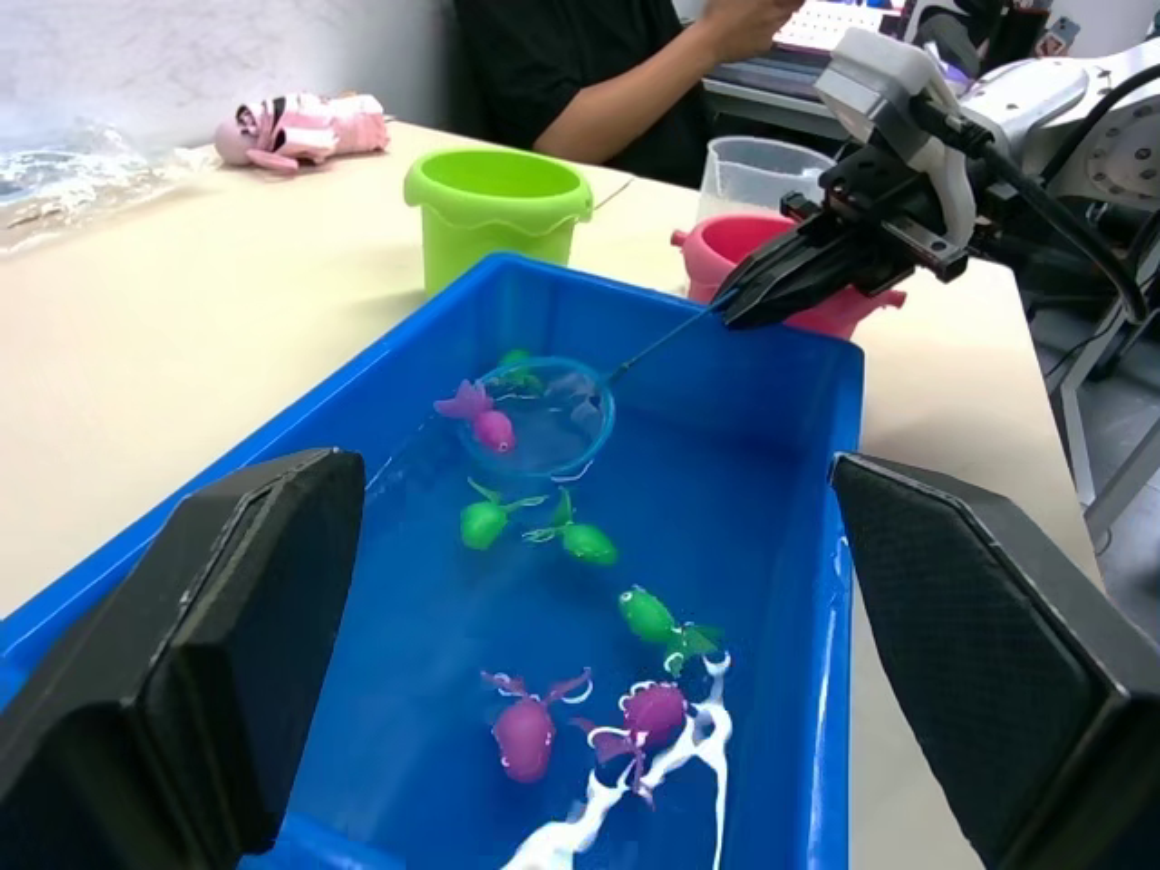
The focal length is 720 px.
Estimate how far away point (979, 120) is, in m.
0.313
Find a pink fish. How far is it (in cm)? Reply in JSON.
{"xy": [473, 406], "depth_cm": 33.1}
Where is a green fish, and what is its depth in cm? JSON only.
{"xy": [649, 620], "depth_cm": 25.5}
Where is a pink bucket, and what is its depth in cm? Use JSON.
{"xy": [707, 263], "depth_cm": 38.1}
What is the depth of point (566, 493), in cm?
31.8
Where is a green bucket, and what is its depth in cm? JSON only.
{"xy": [490, 200], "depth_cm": 42.8}
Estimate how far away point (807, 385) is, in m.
0.337
